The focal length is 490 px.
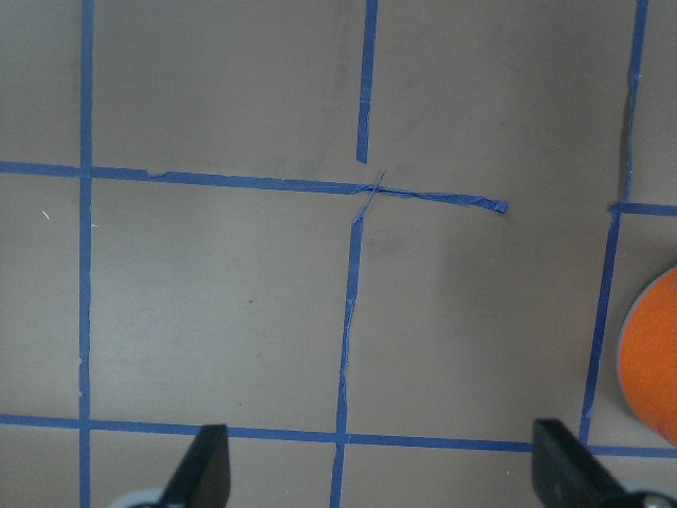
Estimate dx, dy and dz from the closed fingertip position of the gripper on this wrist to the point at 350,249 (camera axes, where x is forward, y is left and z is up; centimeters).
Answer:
(29.0, 0.2, 6.4)

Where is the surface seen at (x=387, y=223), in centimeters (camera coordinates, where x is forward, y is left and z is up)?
(44.8, -4.3, 2.9)

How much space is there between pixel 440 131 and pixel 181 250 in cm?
25.7

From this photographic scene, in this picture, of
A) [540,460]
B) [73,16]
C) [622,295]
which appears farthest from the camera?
[622,295]

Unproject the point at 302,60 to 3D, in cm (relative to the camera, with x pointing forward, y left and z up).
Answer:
(42.8, 3.3, 17.0)

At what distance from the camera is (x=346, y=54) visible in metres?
0.43

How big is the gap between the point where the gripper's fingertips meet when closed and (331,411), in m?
0.32

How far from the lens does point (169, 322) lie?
1.494ft

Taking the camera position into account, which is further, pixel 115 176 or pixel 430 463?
pixel 430 463

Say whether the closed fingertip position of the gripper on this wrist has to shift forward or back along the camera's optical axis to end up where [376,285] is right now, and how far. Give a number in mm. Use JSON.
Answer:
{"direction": "forward", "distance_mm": 295}

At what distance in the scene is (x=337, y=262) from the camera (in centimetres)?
45.2

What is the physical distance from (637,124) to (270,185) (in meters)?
0.34

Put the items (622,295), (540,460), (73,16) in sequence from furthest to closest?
(622,295)
(73,16)
(540,460)

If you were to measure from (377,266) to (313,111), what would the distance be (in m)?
0.15

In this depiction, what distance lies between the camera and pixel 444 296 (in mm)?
459

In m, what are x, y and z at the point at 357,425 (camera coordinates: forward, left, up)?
(0.473, -0.016, -0.164)

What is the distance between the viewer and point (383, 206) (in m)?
0.45

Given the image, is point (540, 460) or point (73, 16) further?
point (73, 16)

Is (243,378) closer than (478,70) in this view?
No

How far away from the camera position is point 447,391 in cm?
47.1

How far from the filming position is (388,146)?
1.443 ft

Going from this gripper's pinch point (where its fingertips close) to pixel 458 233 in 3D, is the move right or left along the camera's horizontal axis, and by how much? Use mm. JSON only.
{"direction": "right", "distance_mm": 97}

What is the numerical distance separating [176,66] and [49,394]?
0.33 m

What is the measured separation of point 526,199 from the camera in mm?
449

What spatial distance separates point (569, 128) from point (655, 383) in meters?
0.23

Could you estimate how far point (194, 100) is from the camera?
43.0cm

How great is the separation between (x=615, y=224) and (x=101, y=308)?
481 millimetres
